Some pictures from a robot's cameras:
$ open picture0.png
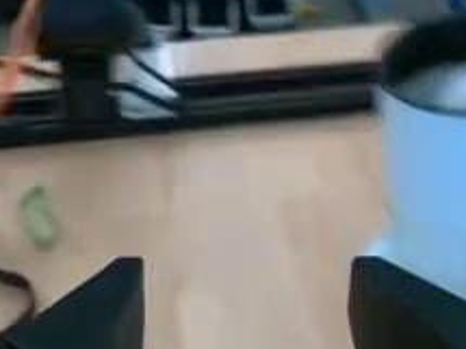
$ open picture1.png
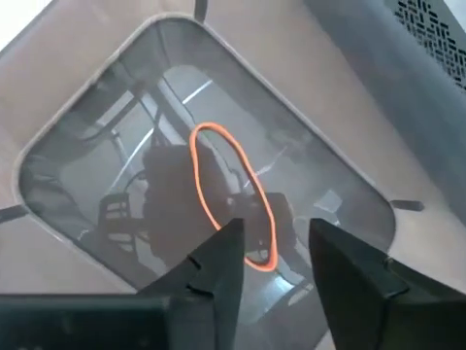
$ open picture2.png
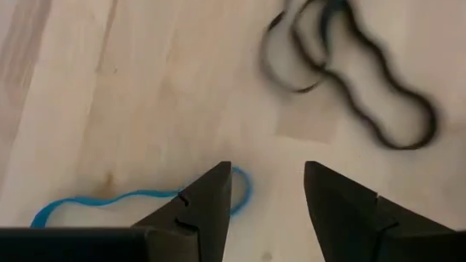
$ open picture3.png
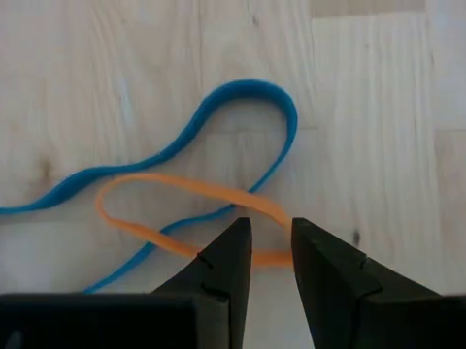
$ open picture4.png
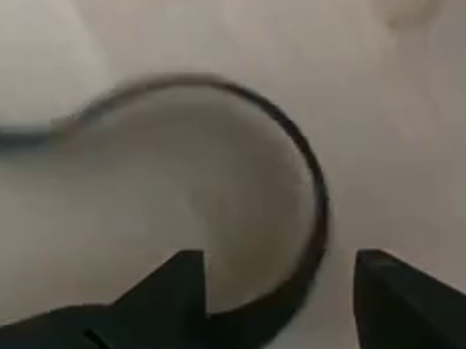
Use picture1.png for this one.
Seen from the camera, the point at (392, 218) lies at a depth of 0.171 meters.
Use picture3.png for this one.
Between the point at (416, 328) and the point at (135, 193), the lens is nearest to the point at (416, 328).
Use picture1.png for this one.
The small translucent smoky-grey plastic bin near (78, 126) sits 0.149 meters from the camera.
